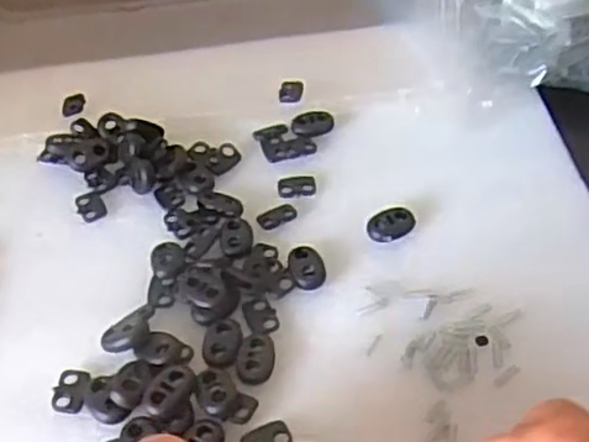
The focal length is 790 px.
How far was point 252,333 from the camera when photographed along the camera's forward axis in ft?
1.04

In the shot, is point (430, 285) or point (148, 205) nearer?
point (430, 285)

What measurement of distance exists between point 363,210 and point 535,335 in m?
0.10

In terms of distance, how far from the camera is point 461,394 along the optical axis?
29.6 cm

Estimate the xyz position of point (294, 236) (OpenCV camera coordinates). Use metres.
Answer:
(0.000, 0.007, 0.354)

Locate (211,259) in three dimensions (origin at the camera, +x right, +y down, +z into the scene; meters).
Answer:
(-0.036, 0.017, 0.343)

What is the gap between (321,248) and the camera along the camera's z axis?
0.35 meters

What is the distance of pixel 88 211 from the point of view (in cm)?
37.3

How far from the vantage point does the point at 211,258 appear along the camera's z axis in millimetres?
343

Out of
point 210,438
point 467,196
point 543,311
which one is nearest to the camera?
point 210,438

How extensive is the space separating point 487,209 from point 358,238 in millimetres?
60

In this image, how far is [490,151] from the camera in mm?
376

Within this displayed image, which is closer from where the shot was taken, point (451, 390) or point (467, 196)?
point (451, 390)

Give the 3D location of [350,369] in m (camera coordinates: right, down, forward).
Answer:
(0.022, 0.058, 0.308)

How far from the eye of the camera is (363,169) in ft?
1.24

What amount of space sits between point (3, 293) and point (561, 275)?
0.24m

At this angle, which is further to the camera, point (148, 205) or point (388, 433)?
point (148, 205)

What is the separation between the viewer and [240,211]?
364mm

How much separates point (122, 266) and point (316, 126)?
121mm

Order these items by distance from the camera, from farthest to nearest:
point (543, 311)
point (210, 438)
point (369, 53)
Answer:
point (369, 53) → point (543, 311) → point (210, 438)

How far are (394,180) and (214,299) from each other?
107 millimetres

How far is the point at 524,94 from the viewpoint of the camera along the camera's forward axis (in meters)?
0.39

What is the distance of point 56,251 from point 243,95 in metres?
0.13
